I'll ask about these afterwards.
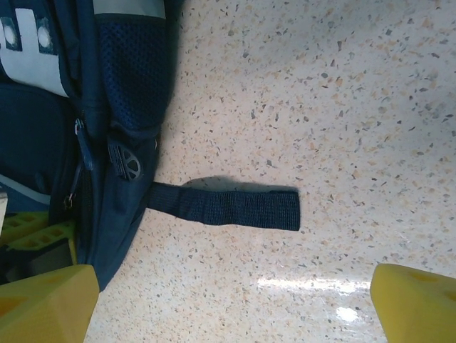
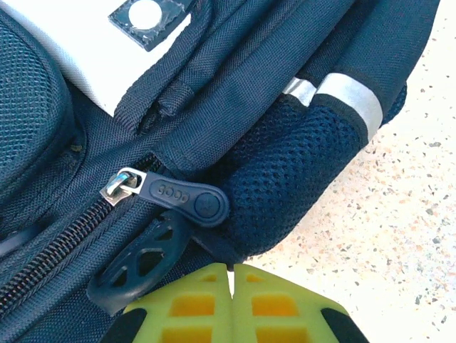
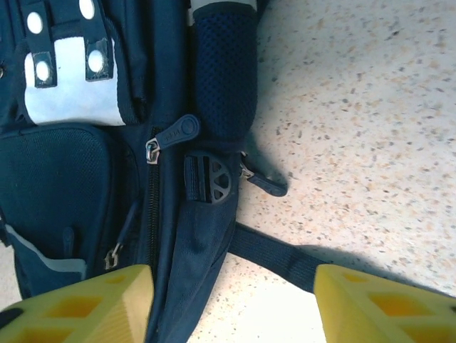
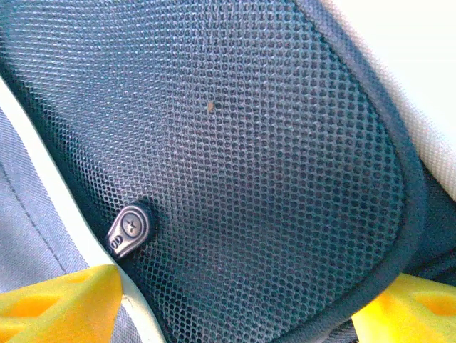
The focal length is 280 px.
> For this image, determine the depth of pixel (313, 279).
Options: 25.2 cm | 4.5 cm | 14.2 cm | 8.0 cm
8.0 cm
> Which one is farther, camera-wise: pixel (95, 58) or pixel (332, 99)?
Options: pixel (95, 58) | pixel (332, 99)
pixel (95, 58)
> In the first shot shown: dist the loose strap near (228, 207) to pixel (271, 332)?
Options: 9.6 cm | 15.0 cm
9.6 cm
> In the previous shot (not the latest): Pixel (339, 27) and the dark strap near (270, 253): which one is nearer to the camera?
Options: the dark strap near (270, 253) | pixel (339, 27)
pixel (339, 27)
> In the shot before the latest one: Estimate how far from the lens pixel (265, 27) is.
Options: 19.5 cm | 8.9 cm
19.5 cm
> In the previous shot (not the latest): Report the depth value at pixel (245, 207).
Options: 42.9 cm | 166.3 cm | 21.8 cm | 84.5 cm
21.8 cm
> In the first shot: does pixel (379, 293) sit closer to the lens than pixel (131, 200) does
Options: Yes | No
Yes
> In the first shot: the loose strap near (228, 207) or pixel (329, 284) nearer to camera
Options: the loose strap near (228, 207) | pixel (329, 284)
pixel (329, 284)
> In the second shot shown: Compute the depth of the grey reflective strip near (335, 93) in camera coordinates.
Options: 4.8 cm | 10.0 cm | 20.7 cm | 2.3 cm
10.0 cm
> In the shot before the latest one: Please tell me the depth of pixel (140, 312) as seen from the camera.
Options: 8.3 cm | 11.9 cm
8.3 cm
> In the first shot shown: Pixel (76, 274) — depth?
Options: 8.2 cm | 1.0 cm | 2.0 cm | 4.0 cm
8.2 cm
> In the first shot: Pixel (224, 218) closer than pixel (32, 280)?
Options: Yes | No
No
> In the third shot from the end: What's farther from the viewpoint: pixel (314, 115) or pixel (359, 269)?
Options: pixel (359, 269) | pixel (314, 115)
pixel (359, 269)
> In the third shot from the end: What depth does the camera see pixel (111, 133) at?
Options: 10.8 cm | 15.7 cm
10.8 cm
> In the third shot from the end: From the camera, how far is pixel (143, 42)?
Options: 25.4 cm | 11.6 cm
11.6 cm
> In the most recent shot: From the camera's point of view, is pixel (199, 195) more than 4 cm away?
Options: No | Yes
Yes
